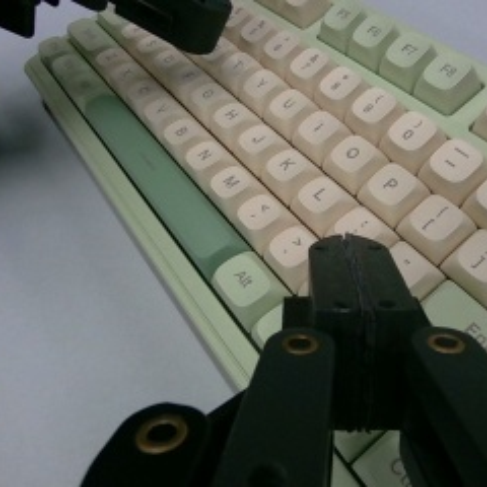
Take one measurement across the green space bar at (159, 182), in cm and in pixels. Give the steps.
Physical size ≈ 1.8 cm
Opposite edges: (143, 195), (180, 167)
Size in pixels = √((180 - 143)² + (195 - 167)²) = 46 px
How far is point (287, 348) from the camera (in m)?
0.070
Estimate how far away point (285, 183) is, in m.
0.154
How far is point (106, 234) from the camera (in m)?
0.195
